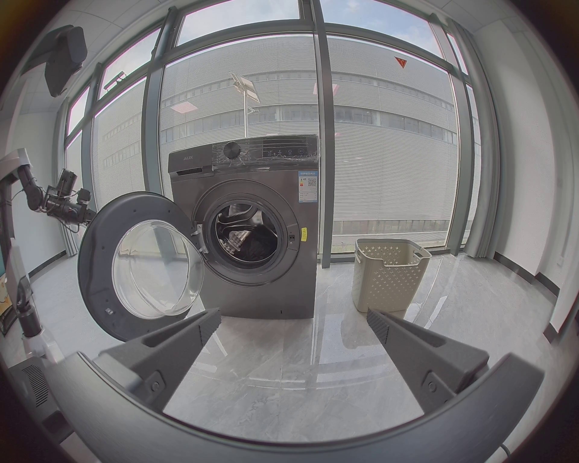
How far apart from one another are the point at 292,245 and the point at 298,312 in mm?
360

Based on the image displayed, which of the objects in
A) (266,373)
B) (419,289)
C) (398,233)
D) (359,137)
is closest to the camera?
(266,373)

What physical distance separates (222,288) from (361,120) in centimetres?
138.1

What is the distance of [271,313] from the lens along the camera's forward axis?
719mm

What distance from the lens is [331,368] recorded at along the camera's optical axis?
1.581 ft

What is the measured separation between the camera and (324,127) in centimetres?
89.7

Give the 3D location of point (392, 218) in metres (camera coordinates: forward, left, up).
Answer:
(1.177, -0.865, 0.104)

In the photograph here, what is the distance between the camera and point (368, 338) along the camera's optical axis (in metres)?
0.595

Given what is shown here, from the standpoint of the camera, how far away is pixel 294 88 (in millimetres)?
911

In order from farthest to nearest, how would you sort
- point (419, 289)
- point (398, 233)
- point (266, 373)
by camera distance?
point (398, 233)
point (419, 289)
point (266, 373)

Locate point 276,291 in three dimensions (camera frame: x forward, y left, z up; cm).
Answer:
(67.1, 5.9, -27.0)

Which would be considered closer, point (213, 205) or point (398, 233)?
point (213, 205)

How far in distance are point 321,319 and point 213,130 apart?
1.473 m

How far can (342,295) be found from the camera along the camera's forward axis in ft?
2.923

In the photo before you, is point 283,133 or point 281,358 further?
point 283,133

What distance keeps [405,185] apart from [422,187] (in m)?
0.196

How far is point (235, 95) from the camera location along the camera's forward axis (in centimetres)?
92.7

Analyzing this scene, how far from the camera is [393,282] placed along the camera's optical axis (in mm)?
654

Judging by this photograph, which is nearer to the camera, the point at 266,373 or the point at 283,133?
the point at 266,373

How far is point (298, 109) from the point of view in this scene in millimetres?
967

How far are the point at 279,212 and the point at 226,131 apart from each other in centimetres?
93.9

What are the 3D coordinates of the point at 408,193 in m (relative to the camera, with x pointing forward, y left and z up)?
(1.106, -0.992, 0.311)

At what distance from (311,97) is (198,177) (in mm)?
1012
